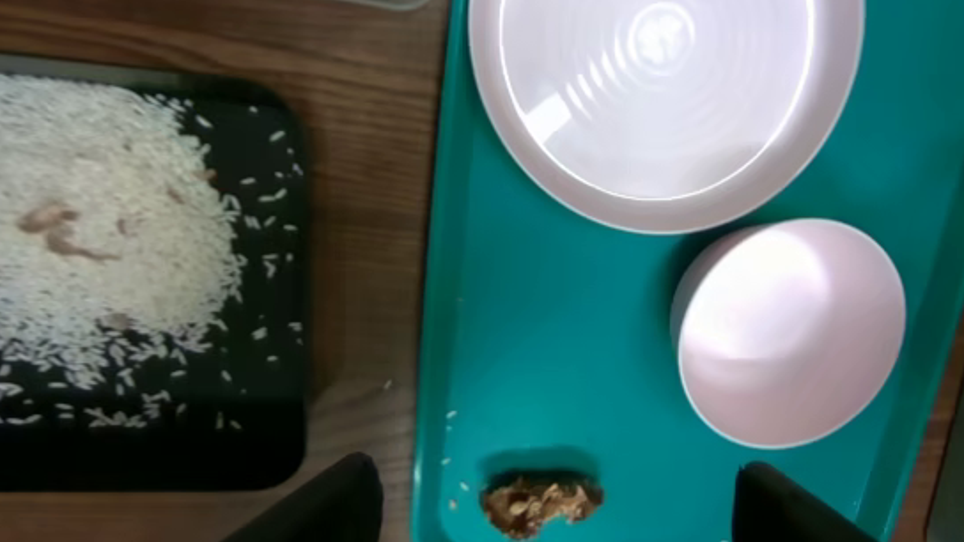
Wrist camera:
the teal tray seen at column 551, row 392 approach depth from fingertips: 19.1cm.
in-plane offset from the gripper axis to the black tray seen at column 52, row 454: 24.7cm left, 12.5cm down.
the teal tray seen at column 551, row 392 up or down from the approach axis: Down.
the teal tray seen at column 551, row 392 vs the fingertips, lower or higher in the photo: Higher.
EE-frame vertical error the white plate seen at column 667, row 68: 4.2cm up.
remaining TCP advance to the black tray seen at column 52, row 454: 14.1cm.
